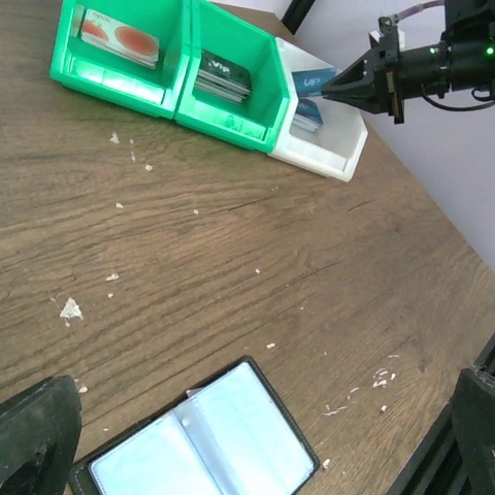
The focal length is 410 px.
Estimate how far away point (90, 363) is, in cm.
28.0
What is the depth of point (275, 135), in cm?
47.4
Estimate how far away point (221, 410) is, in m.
0.297
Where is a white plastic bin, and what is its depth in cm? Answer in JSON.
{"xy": [327, 152], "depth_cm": 51.1}
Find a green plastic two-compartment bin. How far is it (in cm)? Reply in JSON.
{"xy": [81, 66], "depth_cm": 38.0}
